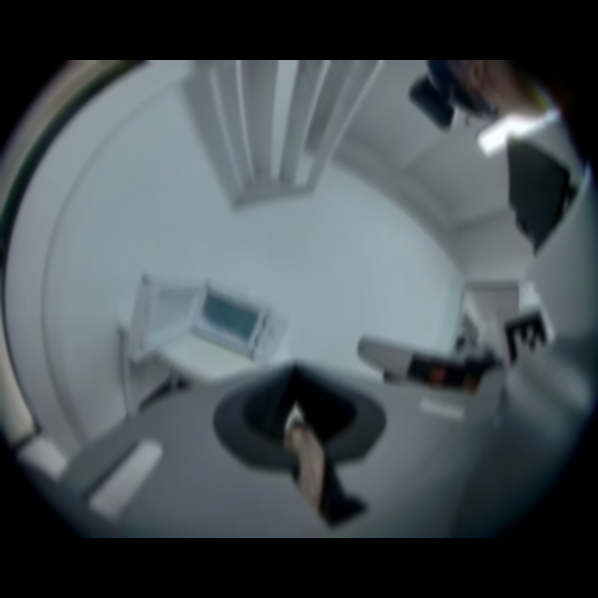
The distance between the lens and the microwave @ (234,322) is 85.3 centimeters.
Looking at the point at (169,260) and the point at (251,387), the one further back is the point at (169,260).
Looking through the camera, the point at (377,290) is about 115.7 centimeters away.
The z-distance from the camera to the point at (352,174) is 110.8 centimeters.
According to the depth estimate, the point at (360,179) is 112.2 centimeters from the camera.
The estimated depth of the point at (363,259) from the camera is 112.6 centimeters.
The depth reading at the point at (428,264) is 127.9 centimeters.
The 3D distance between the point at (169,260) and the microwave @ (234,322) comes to 52.1 centimeters.
